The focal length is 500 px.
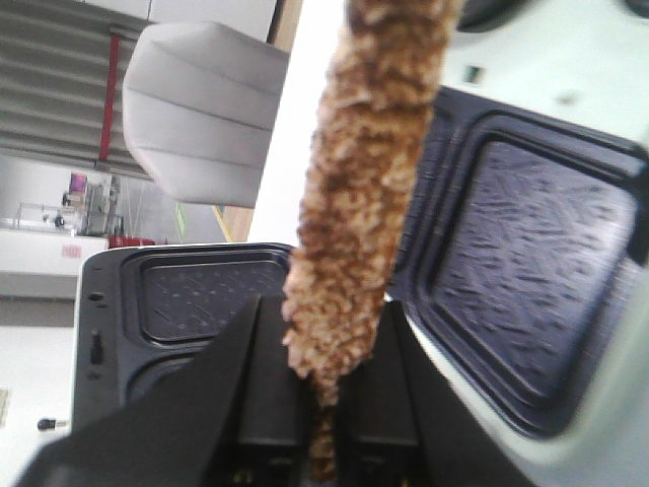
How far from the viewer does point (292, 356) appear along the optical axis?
9.0 centimetres

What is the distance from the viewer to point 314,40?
657 millimetres

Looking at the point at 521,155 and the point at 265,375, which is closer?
the point at 265,375

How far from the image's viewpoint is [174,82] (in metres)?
1.342

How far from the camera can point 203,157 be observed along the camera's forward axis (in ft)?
4.673

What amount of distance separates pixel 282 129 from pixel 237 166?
0.760 meters

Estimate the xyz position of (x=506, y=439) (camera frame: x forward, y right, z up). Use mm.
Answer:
(232, 84, -101)

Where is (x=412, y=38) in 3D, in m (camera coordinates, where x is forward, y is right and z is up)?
(0.067, 0.012, 0.025)

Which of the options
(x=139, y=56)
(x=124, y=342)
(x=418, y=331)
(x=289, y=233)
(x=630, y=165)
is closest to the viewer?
(x=630, y=165)

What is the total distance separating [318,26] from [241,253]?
0.382 metres

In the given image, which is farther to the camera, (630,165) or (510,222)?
(510,222)

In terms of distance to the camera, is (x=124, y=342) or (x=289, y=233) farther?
(x=289, y=233)

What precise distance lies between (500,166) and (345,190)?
0.684 ft

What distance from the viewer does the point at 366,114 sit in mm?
71

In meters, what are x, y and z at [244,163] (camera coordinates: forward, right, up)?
(1.467, -0.238, 0.168)

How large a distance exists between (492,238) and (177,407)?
219mm

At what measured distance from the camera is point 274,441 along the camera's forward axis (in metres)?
0.074

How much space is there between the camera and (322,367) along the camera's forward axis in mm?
88

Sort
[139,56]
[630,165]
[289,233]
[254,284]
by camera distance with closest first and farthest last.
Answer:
1. [630,165]
2. [254,284]
3. [289,233]
4. [139,56]

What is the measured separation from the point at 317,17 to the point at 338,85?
2.084 feet

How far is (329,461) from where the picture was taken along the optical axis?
0.094m

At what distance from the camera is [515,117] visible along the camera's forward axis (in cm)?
25.3

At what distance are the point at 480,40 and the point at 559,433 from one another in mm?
205
